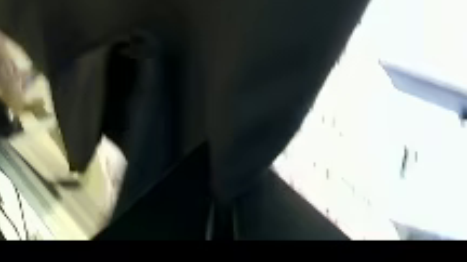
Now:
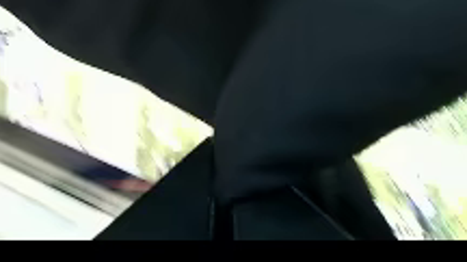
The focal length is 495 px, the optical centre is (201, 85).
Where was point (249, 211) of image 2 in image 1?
on the gripper
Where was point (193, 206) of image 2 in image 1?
on the gripper
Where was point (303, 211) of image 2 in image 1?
on the gripper
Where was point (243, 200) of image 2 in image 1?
on the gripper
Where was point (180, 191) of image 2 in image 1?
on the gripper
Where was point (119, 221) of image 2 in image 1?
on the gripper
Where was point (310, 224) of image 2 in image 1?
on the gripper
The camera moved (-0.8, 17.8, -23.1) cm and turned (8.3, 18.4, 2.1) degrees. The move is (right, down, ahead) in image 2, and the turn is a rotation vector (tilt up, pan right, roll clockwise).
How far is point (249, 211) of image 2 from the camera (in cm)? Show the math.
In image 1: it moves with the camera, so can't triangulate
Estimated depth ~ 11.4 cm
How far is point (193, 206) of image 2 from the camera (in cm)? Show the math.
In image 1: it moves with the camera, so can't triangulate
Estimated depth ~ 11.3 cm
